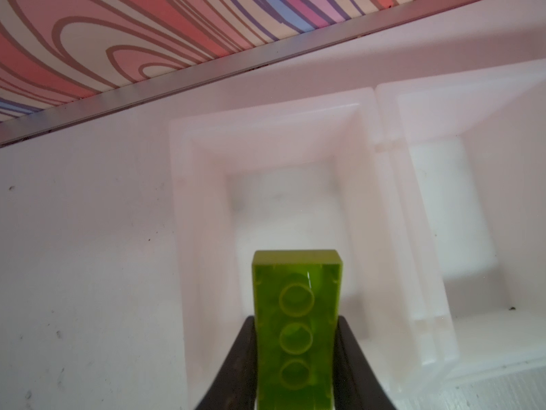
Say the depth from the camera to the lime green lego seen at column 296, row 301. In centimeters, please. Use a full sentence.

The lime green lego seen at column 296, row 301 lies at roughly 7.8 centimeters from the camera.

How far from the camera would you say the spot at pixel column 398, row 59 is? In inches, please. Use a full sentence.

The depth of the spot at pixel column 398, row 59 is 8.6 inches.

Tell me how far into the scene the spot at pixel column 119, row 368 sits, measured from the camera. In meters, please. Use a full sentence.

From the viewpoint of this photo, the spot at pixel column 119, row 368 is 0.194 meters away.

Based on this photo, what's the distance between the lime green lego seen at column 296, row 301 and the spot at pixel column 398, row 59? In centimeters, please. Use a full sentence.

From the lime green lego seen at column 296, row 301 to the spot at pixel column 398, row 59 it is 24.8 centimeters.

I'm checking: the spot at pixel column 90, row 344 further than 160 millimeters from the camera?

Yes

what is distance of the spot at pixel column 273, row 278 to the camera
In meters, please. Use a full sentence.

In this image, the depth of the spot at pixel column 273, row 278 is roughly 0.079 meters.

